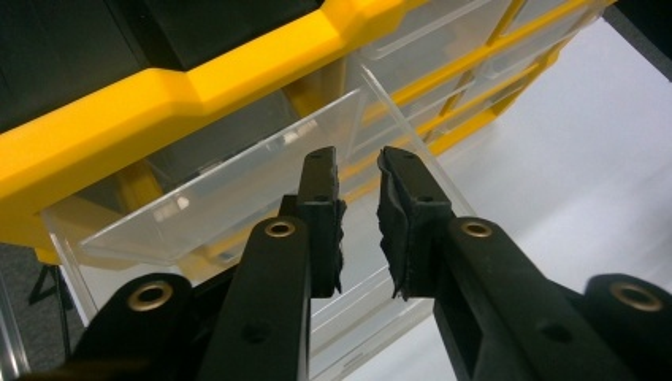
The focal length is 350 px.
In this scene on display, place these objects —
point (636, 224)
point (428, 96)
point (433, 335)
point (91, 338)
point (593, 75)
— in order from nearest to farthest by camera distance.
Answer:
1. point (91, 338)
2. point (428, 96)
3. point (433, 335)
4. point (636, 224)
5. point (593, 75)

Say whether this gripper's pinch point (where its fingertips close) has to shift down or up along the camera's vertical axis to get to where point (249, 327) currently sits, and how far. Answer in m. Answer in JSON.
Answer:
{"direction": "down", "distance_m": 0.026}

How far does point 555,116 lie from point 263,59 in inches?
19.10

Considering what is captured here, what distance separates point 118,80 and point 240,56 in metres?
0.036

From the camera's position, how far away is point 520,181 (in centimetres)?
43.9

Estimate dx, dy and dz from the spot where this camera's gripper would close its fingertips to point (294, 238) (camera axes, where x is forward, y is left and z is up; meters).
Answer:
(-0.032, 0.014, -0.015)

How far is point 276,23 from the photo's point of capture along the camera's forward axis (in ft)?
0.384

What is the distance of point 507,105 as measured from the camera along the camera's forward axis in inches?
16.30

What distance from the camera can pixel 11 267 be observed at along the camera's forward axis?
1.088 m

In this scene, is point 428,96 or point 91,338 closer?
point 91,338

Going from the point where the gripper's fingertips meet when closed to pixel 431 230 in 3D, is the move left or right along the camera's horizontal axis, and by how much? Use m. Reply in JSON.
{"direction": "right", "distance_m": 0.019}

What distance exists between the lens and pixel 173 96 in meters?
0.099

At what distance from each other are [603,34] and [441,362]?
0.527 meters

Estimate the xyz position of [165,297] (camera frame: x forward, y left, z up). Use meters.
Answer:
(0.062, 0.031, -0.019)

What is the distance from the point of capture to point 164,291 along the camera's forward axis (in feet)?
0.210

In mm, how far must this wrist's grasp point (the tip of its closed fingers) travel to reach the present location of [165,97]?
59

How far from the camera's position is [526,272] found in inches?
2.48

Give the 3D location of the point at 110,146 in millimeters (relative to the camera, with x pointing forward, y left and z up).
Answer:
(97, 64, 12)

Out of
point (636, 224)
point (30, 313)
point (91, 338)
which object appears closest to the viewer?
point (91, 338)

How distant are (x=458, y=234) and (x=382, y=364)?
1.135 ft

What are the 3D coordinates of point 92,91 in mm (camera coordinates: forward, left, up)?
(98, 70, 29)

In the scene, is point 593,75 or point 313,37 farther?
point 593,75

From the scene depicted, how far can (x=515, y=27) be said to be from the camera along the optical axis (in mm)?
225

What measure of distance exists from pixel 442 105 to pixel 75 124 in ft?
0.871

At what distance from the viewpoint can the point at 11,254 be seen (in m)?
1.098

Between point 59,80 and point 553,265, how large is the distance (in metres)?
0.478
